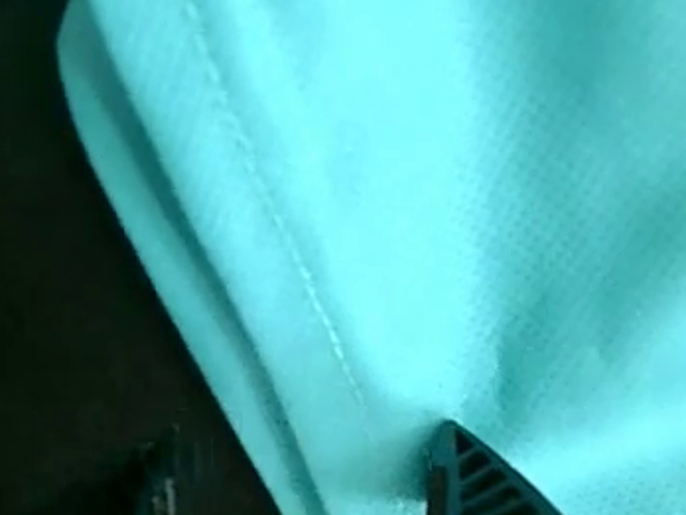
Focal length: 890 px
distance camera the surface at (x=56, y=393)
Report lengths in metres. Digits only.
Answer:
0.135
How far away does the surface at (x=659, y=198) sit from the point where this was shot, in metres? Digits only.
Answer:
0.122
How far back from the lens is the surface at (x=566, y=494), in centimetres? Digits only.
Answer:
13.8
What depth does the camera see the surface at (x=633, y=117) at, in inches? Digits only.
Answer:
4.7
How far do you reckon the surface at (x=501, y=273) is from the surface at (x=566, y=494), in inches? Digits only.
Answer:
1.5
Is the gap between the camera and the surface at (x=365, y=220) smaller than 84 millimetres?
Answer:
No
